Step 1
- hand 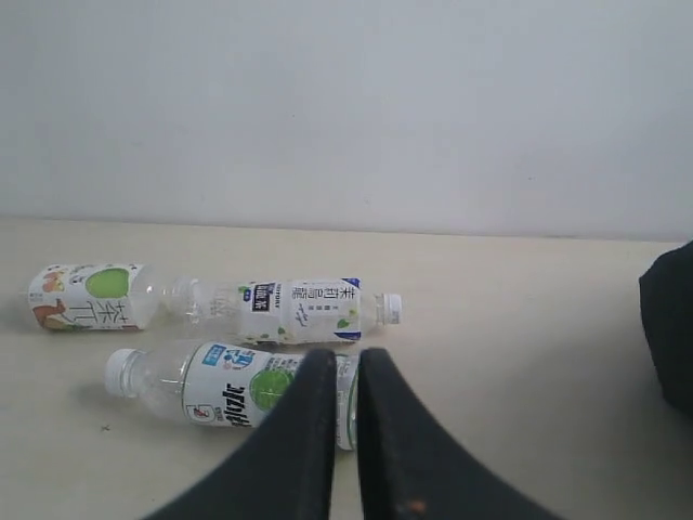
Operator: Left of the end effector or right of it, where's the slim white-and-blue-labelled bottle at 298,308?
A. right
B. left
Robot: B. left
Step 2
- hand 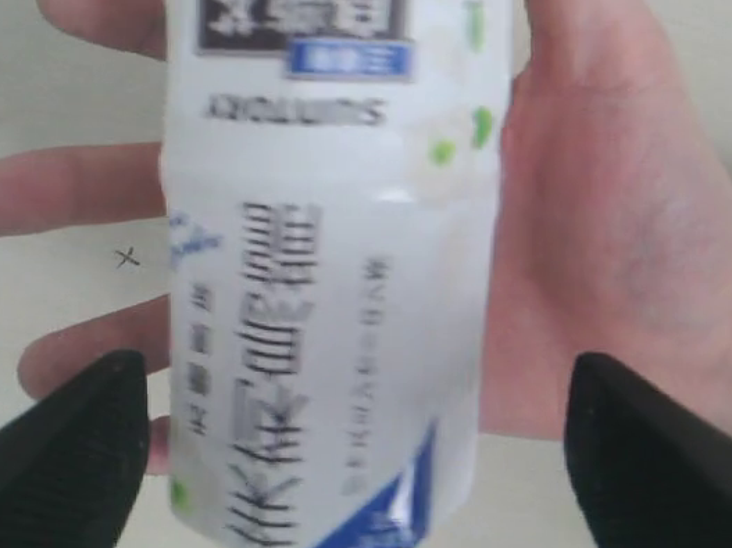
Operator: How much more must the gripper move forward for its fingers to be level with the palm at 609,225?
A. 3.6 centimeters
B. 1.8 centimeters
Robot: B. 1.8 centimeters
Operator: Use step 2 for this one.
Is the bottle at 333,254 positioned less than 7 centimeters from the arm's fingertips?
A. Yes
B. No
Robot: A. Yes
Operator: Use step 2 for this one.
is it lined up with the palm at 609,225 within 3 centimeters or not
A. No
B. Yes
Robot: A. No
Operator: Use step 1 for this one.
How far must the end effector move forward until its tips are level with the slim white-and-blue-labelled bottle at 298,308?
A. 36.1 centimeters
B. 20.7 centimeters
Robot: A. 36.1 centimeters
